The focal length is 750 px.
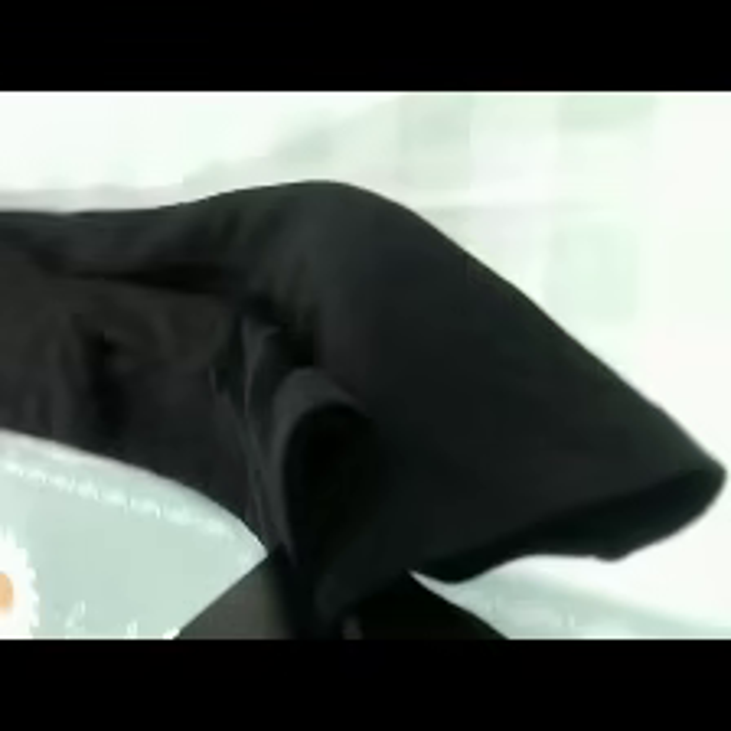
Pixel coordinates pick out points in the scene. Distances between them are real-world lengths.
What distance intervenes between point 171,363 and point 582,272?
0.783 ft

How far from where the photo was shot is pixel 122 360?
0.470m

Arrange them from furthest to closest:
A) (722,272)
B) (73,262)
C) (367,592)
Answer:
(73,262) → (722,272) → (367,592)

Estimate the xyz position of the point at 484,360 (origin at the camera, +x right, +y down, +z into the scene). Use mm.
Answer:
(72, -20, 324)

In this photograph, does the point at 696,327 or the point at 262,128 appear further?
the point at 262,128

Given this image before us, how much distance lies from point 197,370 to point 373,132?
163 millimetres

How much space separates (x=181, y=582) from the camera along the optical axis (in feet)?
1.633

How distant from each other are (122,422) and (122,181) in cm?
15.9

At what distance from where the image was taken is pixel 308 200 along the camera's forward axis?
1.277ft

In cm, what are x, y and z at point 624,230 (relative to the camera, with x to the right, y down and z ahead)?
(12.4, -7.1, 30.2)

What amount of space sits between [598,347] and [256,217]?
0.196m

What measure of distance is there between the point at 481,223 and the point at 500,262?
2.0 cm

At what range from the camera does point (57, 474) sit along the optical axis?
579mm

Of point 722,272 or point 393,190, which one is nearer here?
point 722,272

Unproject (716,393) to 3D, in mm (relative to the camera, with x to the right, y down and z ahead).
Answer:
(155, -5, 291)

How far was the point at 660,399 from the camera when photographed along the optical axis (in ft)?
0.998

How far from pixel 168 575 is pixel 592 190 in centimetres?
35.6

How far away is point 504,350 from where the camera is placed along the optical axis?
32.3 cm

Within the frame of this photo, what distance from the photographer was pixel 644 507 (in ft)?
0.983

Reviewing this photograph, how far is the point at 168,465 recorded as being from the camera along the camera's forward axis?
47.6 cm

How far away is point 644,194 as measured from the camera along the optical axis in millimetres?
296

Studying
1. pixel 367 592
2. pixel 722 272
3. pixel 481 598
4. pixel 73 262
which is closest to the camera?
pixel 367 592

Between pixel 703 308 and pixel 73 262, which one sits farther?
pixel 73 262
